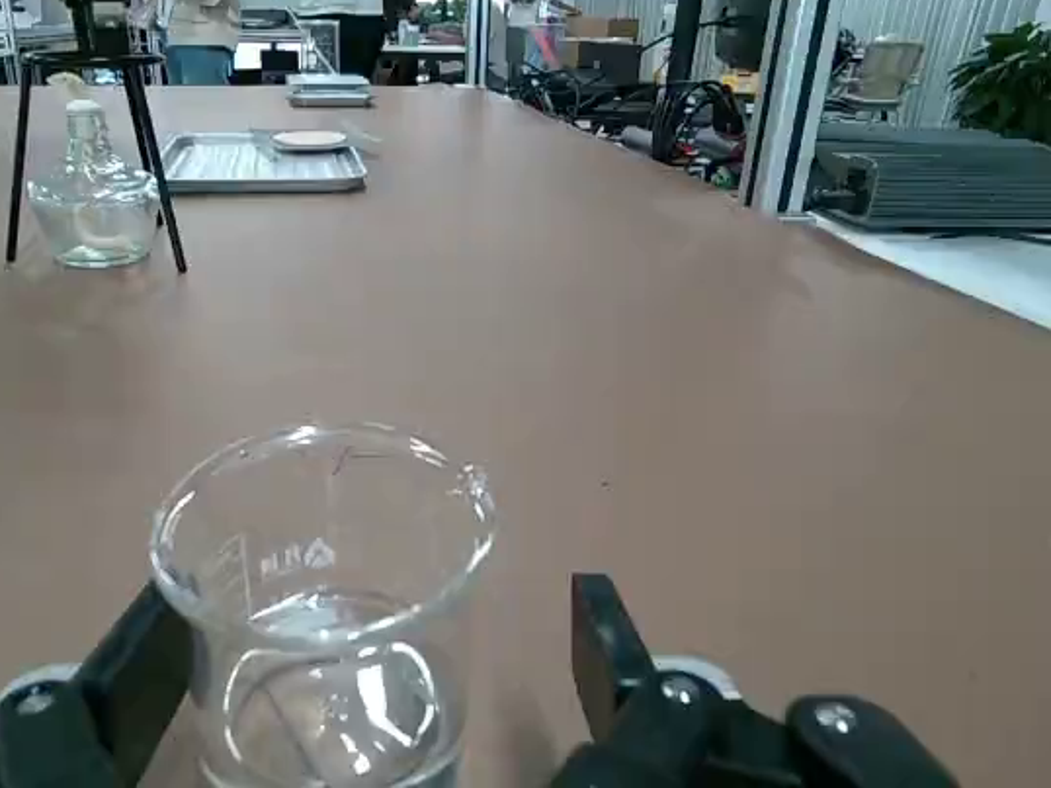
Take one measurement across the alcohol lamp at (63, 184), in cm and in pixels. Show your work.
Actual span ≈ 6.0 cm
Endpoints: (29, 201), (119, 158)
Apparent span = √((119 − 29)² + (201 − 158)²) = 100 px
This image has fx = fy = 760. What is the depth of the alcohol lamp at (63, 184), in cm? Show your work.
Distance from the camera = focal length × actual span ÷ apparent span = 760 × 6.0 ÷ 100 = 45.6 cm
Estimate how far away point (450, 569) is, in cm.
16.0
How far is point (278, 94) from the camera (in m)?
1.44
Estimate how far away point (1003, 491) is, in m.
0.27
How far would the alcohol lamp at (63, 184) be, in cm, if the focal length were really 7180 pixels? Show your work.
Distance from the camera = focal length × actual span ÷ apparent span = 7180 × 6.0 ÷ 100 = 430.8 cm
